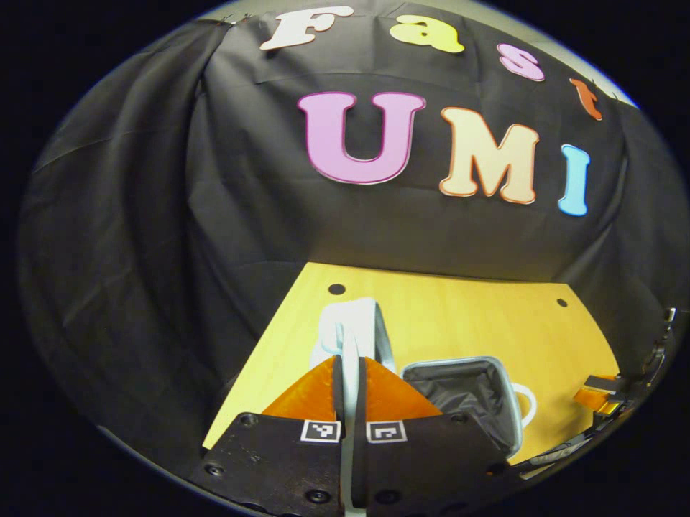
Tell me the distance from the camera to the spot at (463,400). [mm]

roughly 314 millimetres

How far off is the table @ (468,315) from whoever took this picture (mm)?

roughly 551 millimetres

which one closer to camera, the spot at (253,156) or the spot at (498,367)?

the spot at (498,367)

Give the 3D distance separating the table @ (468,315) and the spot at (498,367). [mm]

roughly 239 millimetres

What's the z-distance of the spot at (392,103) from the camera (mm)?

roughly 422 millimetres

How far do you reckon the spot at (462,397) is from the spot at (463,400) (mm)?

roughly 8 millimetres

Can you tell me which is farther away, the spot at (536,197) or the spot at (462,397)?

the spot at (536,197)

